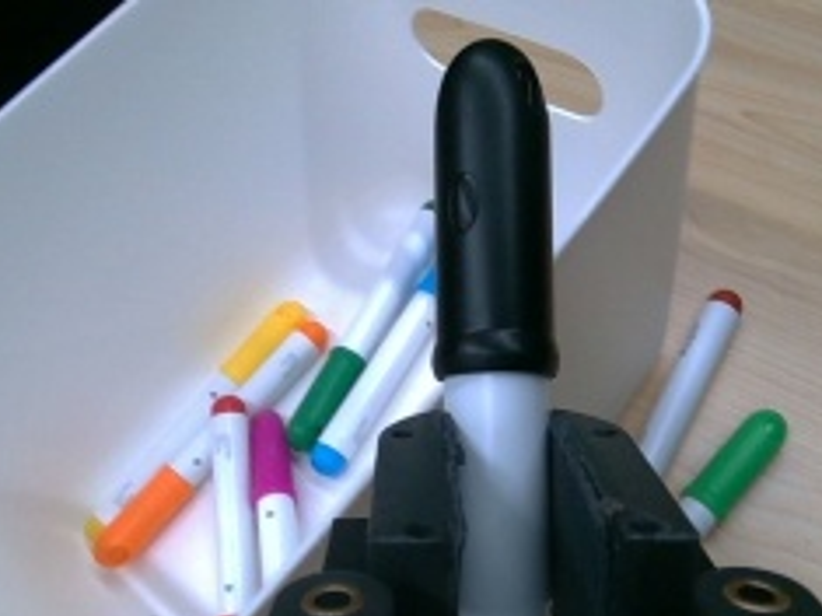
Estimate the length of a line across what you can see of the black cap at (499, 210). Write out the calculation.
Physical size ≈ 1.6 cm
Opposite edges: (435, 210), (550, 210)
Size in the image = 550 − 435 = 115 px
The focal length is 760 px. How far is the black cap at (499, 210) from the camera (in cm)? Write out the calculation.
Distance = focal length × physical size / size in the image = 760 × 1.6 / 115 = 10.6 cm
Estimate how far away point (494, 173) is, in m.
0.104
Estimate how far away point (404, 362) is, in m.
0.332
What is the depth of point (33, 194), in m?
0.255
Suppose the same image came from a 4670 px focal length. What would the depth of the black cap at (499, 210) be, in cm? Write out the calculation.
Distance = focal length × physical size / size in the image = 4670 × 1.6 / 115 = 65.0 cm
